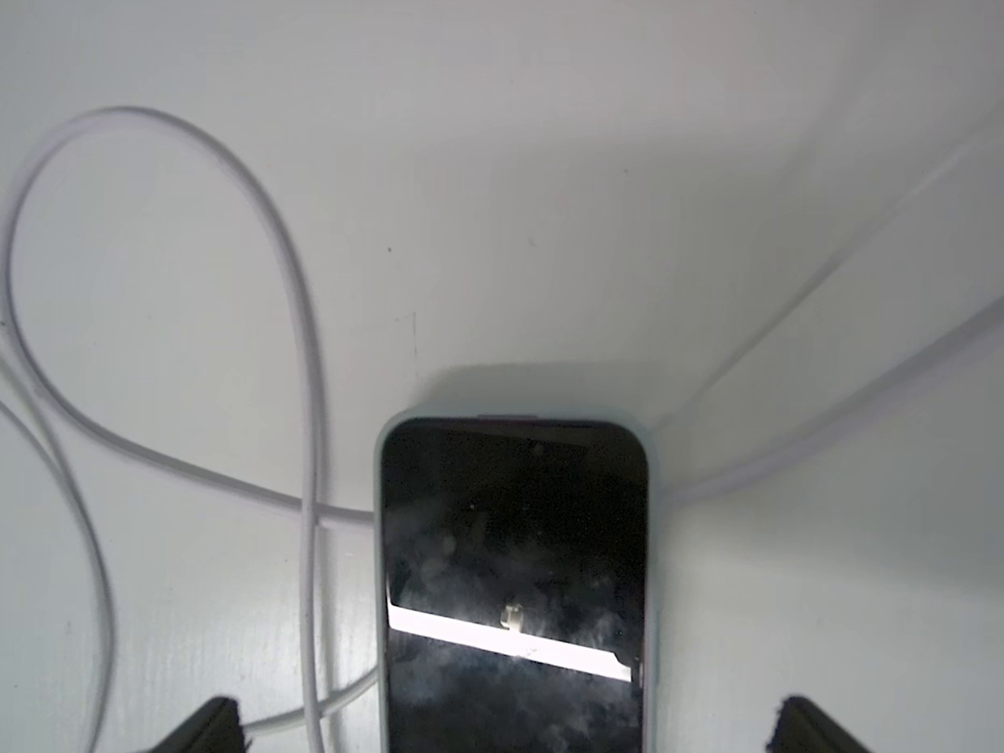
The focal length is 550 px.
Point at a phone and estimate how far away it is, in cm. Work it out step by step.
Pixel: (514, 504)
Endpoints: (382, 664), (652, 660)
Size in pixels = sqrt((652 - 382)^2 + (664 - 660)^2) = 270 px
Real size ≈ 7.3 cm
Depth = focal length * real size / size in pixels = 550 * 7.3 / 270 = 14.9 cm
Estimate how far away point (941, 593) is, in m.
0.14
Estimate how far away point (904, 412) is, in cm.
13.7
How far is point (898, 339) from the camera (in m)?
0.14
